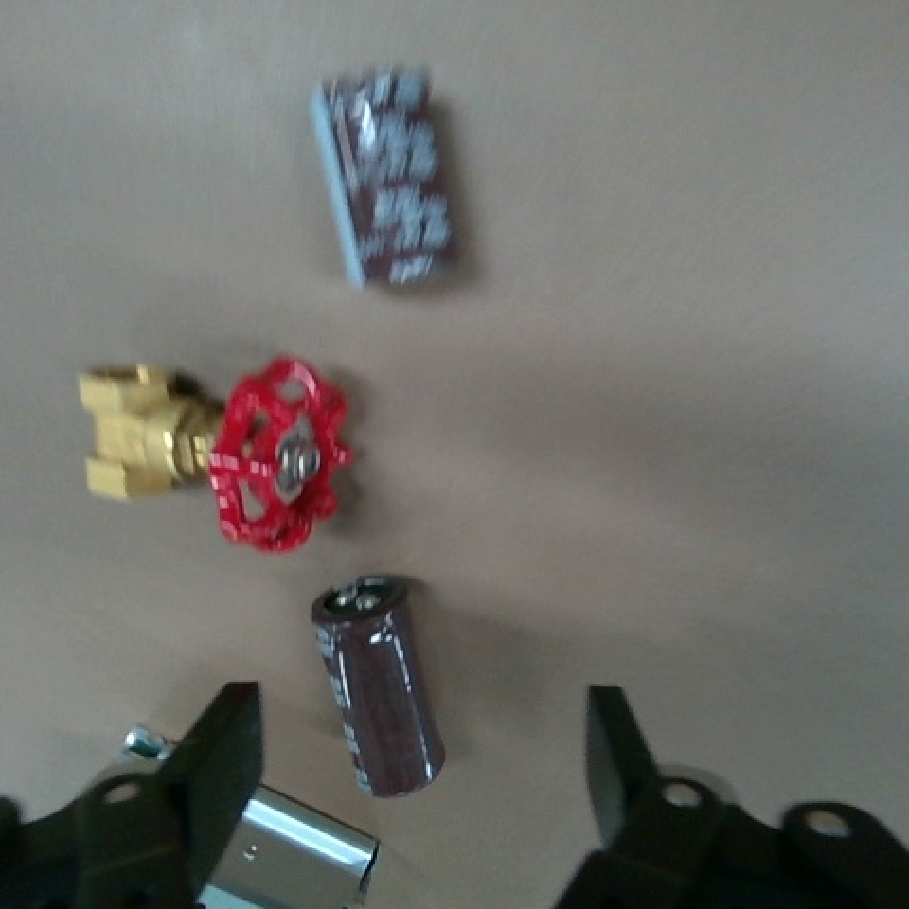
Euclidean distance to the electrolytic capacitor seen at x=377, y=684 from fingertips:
0.054 m
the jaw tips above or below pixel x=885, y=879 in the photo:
above
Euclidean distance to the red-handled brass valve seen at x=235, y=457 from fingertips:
0.079 m
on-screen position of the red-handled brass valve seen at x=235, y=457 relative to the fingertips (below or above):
above
